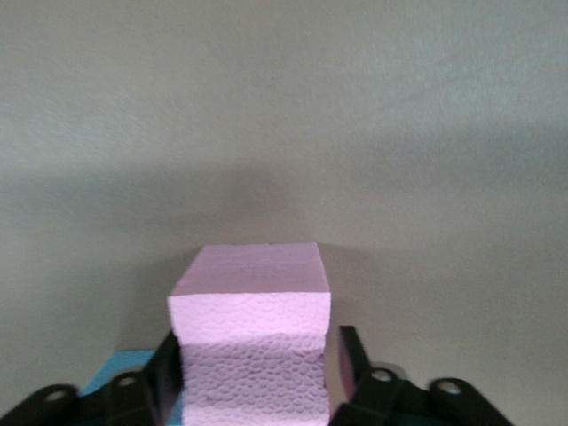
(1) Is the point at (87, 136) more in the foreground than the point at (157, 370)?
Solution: no
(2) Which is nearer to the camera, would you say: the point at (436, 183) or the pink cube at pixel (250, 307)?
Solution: the pink cube at pixel (250, 307)
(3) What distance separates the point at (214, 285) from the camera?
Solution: approx. 13.1 cm
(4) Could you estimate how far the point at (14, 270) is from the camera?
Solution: approx. 18.9 cm
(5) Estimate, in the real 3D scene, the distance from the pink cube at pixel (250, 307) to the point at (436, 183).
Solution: approx. 11.7 cm
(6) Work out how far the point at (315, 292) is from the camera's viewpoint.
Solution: approx. 12.2 cm
